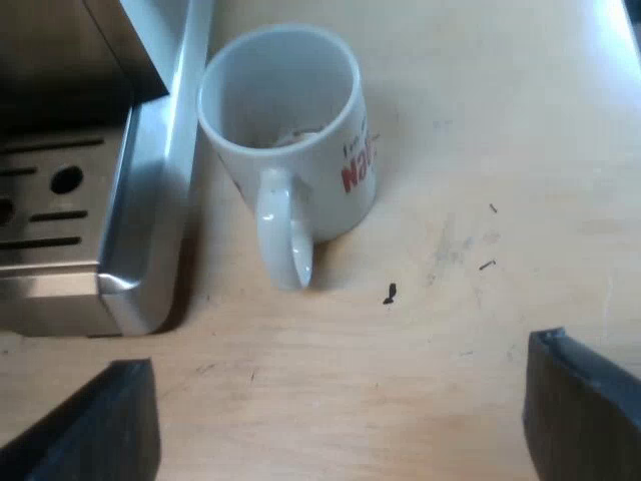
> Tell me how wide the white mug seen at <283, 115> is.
My estimate is 7 cm.
